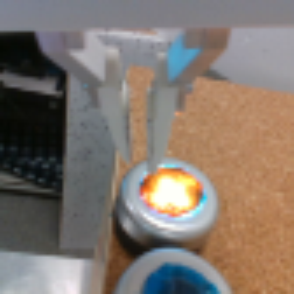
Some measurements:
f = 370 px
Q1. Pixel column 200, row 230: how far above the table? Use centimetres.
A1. It's 3.4 cm up.

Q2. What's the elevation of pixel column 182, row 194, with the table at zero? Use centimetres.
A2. It's 4.2 cm up.

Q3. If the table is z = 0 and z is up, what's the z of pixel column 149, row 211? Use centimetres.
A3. Its height is 3.7 cm.

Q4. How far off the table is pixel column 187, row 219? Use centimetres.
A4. It's 3.8 cm up.

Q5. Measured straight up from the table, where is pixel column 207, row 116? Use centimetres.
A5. Its height is 0.0 cm.

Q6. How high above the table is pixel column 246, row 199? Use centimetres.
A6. It's 0.0 cm up.

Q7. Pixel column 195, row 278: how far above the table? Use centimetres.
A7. Its height is 4.2 cm.

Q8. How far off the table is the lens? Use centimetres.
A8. It's 22.2 cm up.

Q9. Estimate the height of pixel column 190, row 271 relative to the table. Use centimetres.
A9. Its height is 4.2 cm.

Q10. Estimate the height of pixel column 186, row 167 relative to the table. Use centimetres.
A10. It's 3.6 cm up.

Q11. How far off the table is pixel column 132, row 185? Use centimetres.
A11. Its height is 3.7 cm.

